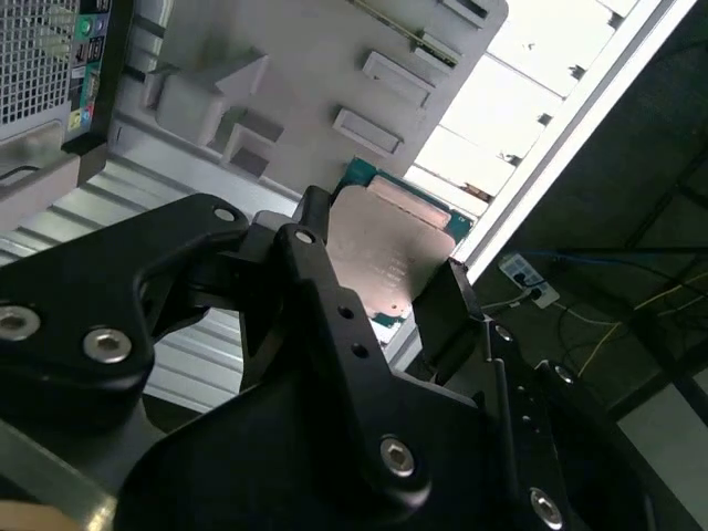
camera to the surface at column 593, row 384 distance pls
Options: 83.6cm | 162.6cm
162.6cm
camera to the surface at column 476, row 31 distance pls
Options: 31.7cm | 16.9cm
31.7cm
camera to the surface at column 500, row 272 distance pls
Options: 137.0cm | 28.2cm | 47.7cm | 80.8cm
137.0cm
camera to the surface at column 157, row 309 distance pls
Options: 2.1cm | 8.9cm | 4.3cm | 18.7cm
8.9cm
